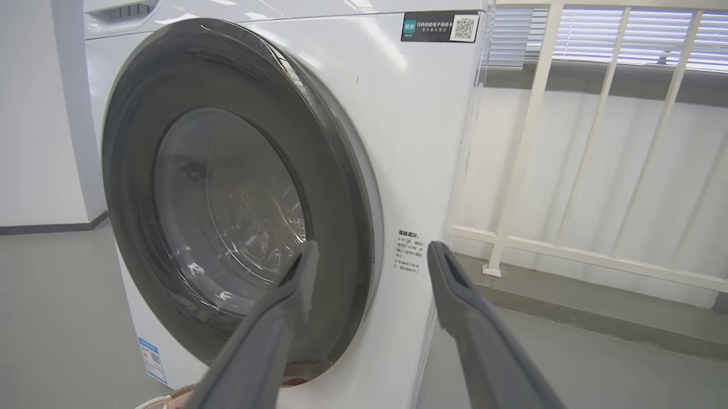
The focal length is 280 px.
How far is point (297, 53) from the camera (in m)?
0.301
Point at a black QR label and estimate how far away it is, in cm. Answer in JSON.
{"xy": [441, 26], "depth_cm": 24.4}
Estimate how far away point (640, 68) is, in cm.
89.7
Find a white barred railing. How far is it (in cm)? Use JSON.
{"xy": [569, 170], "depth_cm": 112.6}
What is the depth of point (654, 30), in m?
0.820
